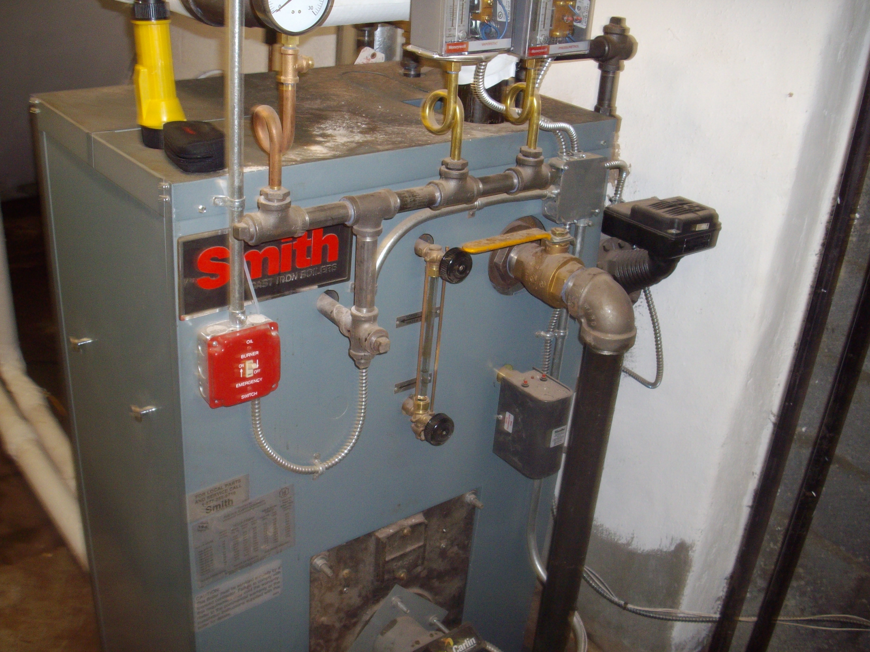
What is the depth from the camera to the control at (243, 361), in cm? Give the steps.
Edge pixels: (229, 320), (229, 406)
Actual span parallel to the image plane ≈ 11.1 cm
Span in pixels = 406 − 320 = 86 px
Focal length ≈ 930 px
Depth = focal length × actual span ÷ span in pixels = 930 × 11.1 ÷ 86 = 120.0 cm
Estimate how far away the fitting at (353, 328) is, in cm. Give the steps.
Edge pixels: (320, 294), (369, 365)
Actual span parallel to the image plane ≈ 11.6 cm
Span in pixels = √((369 − 320)² + (365 − 294)²) = 86 px
Depth = focal length × actual span ÷ span in pixels = 930 × 11.6 ÷ 86 = 125.4 cm
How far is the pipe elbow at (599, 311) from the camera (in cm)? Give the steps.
Edge pixels: (583, 268), (620, 354)
Actual span parallel to the image plane ≈ 14.0 cm
Span in pixels = √((620 − 583)² + (354 − 268)²) = 94 px
Depth = focal length × actual span ÷ span in pixels = 930 × 14.0 ÷ 94 = 138.5 cm
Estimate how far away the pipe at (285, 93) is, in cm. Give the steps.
Edge pixels: (296, 36), (267, 151)
Actual span parallel to the image plane ≈ 13.5 cm
Span in pixels = √((296 − 267)² + (151 − 36)²) = 119 px
Depth = focal length × actual span ÷ span in pixels = 930 × 13.5 ÷ 119 = 105.5 cm
